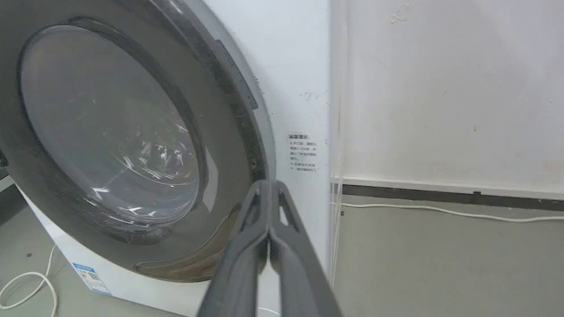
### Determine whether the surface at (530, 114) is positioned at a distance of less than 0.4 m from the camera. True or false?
false

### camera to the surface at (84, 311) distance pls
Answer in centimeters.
about 66.0 cm

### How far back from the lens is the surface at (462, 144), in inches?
about 31.9 in

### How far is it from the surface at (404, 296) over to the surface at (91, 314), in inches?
about 30.4 in

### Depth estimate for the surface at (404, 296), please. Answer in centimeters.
about 65.5 cm

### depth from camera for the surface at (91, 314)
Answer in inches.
about 25.6 in

